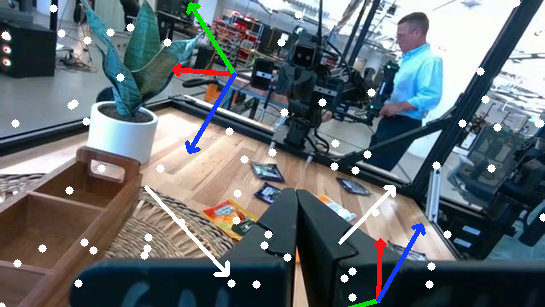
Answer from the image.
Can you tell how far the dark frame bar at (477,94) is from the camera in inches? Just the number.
24.3
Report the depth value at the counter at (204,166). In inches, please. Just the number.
19.9
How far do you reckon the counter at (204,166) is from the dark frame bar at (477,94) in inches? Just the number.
24.3
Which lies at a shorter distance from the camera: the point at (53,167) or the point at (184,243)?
point at (184,243)
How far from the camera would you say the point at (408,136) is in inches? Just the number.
27.9
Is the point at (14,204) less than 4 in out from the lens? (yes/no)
no
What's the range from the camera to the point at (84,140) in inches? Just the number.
17.8
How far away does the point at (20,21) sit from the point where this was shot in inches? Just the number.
100.6
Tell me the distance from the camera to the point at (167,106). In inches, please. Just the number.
29.9
